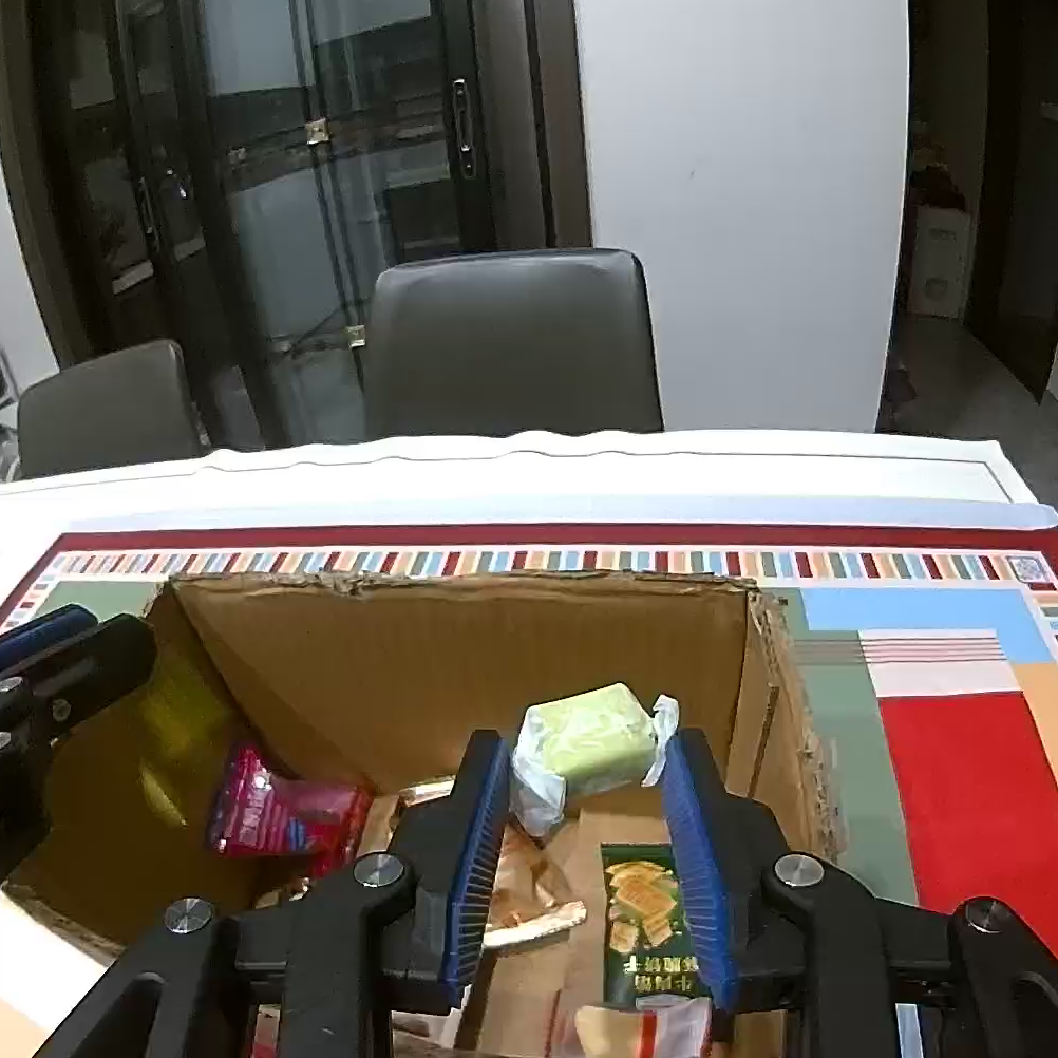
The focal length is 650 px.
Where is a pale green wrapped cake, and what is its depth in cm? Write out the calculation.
Location: (589, 741)
Endpoints: (563, 698), (611, 790)
Apparent span = sqrt((611 - 563)^2 + (790 - 698)^2) = 104 px
True span ≈ 2.1 cm
Distance = focal length * true span / apparent span = 650 * 2.1 / 104 = 13.1 cm
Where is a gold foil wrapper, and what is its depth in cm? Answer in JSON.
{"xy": [534, 911], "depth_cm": 24.0}
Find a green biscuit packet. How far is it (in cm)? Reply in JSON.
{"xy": [649, 922], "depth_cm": 23.4}
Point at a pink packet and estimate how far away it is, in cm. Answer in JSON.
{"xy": [281, 811], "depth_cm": 25.3}
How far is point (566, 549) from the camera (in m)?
0.459
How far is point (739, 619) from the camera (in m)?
0.210
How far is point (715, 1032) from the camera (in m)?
0.200
